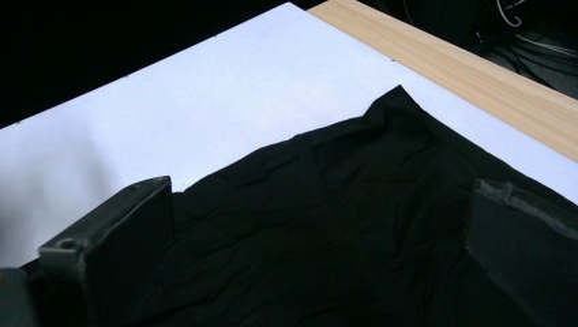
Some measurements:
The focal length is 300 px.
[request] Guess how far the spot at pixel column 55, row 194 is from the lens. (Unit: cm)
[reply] 26.4 cm
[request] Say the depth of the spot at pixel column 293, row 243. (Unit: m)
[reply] 0.204 m
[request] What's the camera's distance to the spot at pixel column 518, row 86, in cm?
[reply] 30.3 cm
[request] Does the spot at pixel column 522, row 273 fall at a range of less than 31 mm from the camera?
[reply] no
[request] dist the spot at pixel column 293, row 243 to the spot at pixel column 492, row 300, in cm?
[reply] 12.0 cm
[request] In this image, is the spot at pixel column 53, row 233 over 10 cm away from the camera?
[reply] yes
